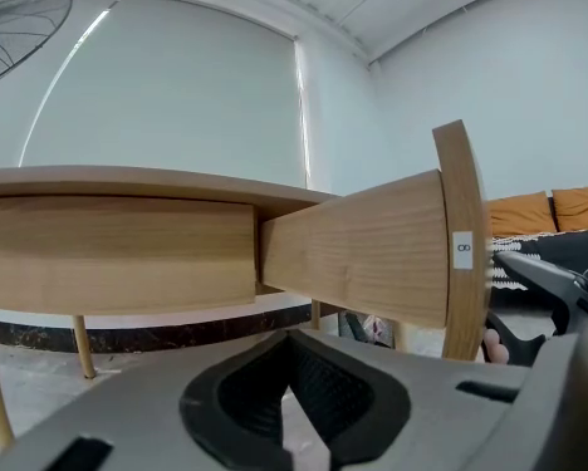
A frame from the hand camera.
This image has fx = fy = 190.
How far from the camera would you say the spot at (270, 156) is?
117.3 cm

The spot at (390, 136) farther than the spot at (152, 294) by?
169.0 cm

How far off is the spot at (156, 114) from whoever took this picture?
77.8 cm

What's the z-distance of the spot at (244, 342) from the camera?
72.2 cm

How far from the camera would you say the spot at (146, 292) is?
15.1 cm

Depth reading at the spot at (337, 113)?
135.3 cm

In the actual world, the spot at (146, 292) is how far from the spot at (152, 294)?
0.7 cm

